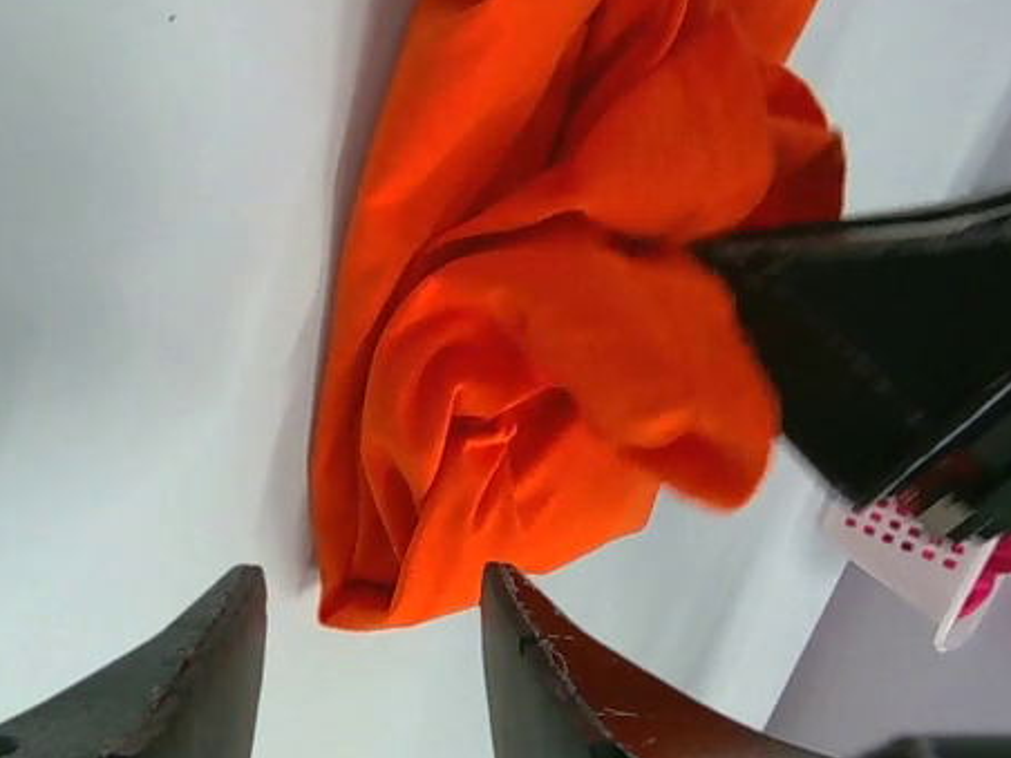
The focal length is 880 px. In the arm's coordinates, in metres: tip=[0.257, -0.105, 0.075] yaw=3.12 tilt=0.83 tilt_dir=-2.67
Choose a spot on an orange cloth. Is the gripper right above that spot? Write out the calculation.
Orange cloth: at (593, 112)
Where the gripper would land: (152, 446)
Offset right in the picture ~ 0.122 m
Offset up in the picture ~ 0.059 m
Picture right, in the arm's axes = (cos(yaw), sin(yaw)) = (cos(3.12), sin(3.12)) = (-1.000, 0.022)
Picture up, in the arm's axes = (-sin(yaw), cos(yaw)) = (-0.022, -1.000)
Move = offset right * picture right + offset up * picture up = 0.122 * (-1.000, 0.022) + 0.059 * (-0.022, -1.000) = (-0.123, -0.056) m
New position = tip + move = (0.257, -0.105) + (-0.123, -0.056) = (0.134, -0.161) m
Length of the move = sqrt((-0.123)**2 + (-0.056)**2) = 0.135 m
Lined up (within 0.02 m)? 0.135 >= 0.02, so no
